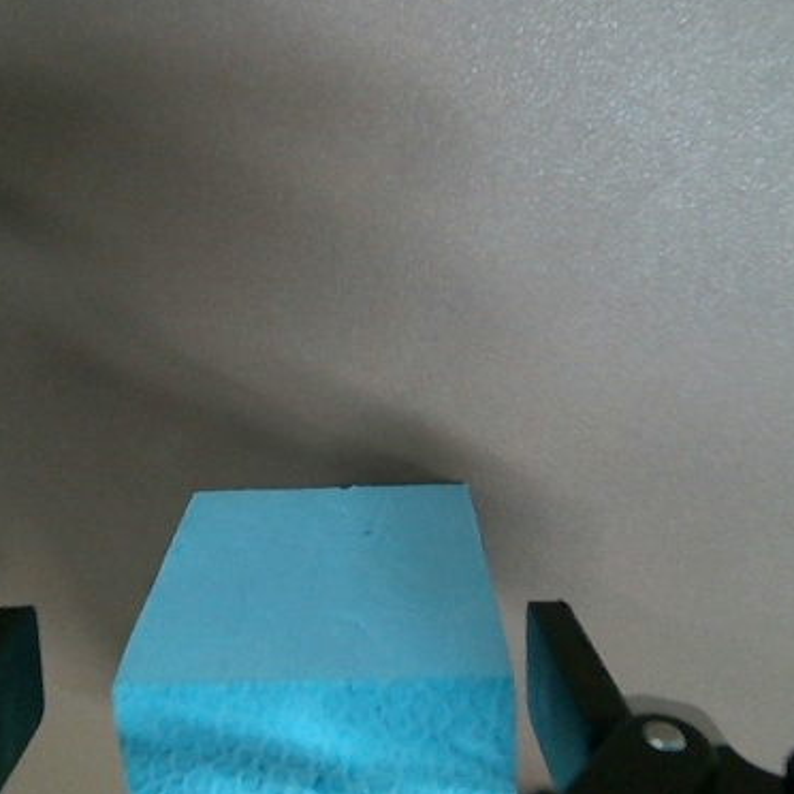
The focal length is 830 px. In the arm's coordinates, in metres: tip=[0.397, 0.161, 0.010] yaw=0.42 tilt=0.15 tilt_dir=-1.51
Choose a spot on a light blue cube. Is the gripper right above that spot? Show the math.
Light blue cube: pixel (316, 620)
Going straight down, the gripper lands at: (285, 615)
Offset right in the image ≈ 0.009 m
Offset up in the image ≈ 0.020 m
Image right, in the arm's axes = (cos(yaw), sin(yaw)) = (cos(0.42), sin(0.42)) = (0.913, 0.408)
Image up, in the arm's axes = (-sin(yaw), cos(yaw)) = (-0.408, 0.913)
Move = offset right * image right + offset up * image up = 0.009 * (0.913, 0.408) + 0.020 * (-0.408, 0.913) = (0.000, 0.022) m
New position = tip + move = (0.397, 0.161) + (0.000, 0.022) = (0.397, 0.183) m
Length of the move = sqrt(0.000^2 + 0.022^2) = 0.022 m
Lined up (within 0.02 m)? 0.022 >= 0.02, so no
